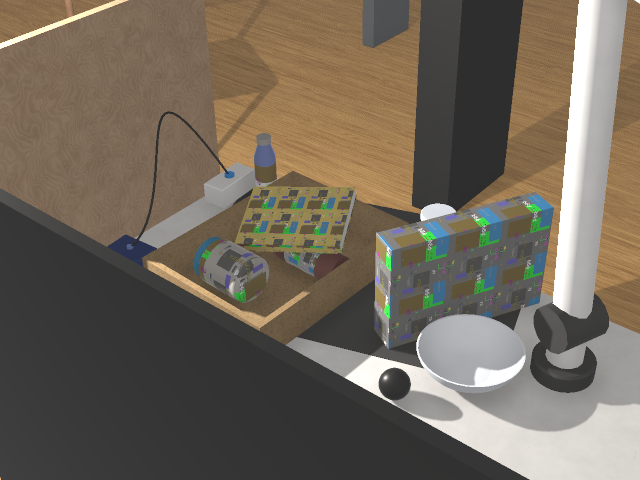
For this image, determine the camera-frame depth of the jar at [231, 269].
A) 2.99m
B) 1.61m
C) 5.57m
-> B
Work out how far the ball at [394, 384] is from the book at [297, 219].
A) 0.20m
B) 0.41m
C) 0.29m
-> B
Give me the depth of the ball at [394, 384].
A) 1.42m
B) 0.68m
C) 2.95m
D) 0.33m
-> A
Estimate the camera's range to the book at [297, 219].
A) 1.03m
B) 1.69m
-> B
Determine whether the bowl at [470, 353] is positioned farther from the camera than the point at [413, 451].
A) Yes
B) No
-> A
